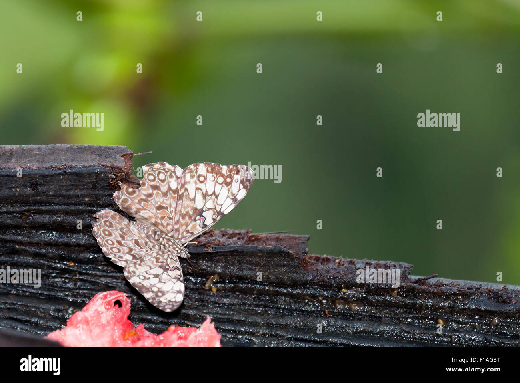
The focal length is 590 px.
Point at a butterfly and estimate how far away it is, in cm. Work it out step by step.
Position in the image: (167, 223)
Edge pixels: (124, 271), (220, 165)
Apparent size = √((220 - 124)² + (271 - 165)²) = 143 px
Physical size ≈ 5.9 cm
Distance from the camera = focal length × physical size / apparent size = 590 × 5.9 / 143 = 24.3 cm
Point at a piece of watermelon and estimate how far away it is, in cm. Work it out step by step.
Position in the image: (123, 332)
Edge pixels: (45, 336), (220, 338)
Apparent size = √((220 - 45)² + (338 - 336)²) = 175 px
Physical size ≈ 6.7 cm
Distance from the camera = focal length × physical size / apparent size = 590 × 6.7 / 175 = 22.6 cm
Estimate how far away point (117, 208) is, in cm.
23.8
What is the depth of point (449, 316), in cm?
22.8
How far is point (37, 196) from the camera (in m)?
0.236
